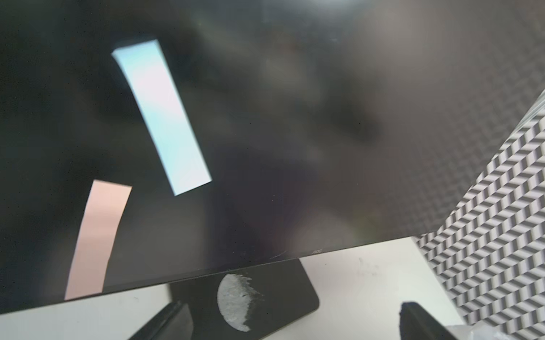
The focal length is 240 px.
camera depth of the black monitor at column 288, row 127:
0.197 meters
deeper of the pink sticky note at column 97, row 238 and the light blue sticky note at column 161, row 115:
the pink sticky note
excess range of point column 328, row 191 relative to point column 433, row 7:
0.082 meters
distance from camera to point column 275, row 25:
0.149 meters
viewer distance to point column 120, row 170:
0.159 meters
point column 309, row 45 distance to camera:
0.164 meters
